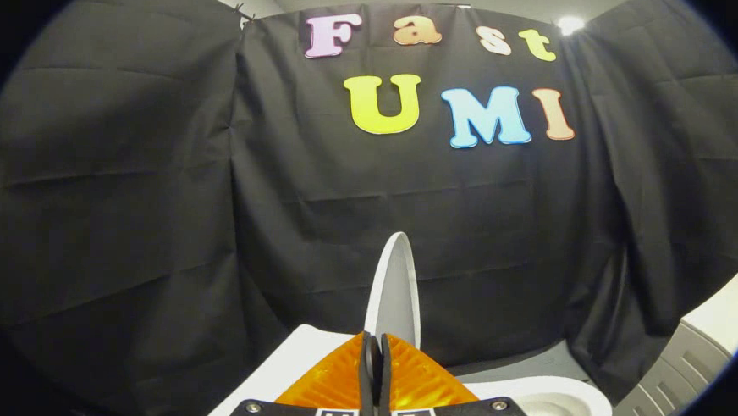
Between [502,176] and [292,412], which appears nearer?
[292,412]

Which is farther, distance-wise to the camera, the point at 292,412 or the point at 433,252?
the point at 433,252

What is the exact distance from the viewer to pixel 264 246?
103.9cm

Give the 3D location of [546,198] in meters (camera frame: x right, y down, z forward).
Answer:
(0.793, -0.058, 1.066)

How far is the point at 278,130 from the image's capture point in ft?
3.525

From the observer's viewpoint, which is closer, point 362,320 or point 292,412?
point 292,412

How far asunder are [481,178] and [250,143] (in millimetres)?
988

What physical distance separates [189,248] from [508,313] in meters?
1.332

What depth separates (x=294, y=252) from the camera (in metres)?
1.067

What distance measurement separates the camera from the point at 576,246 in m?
1.059

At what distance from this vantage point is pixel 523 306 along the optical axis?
1068 mm

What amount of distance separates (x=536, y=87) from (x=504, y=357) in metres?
1.561

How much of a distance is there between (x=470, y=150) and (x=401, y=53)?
25.10 inches

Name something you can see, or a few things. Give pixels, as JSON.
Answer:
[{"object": "toilet lid", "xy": [395, 290]}]

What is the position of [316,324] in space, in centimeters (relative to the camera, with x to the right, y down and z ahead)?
(-22.8, 55.5, 105.8)

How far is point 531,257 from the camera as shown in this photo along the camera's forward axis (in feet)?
3.498

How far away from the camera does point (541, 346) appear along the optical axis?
1079 millimetres

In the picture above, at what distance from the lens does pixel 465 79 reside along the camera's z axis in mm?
1111
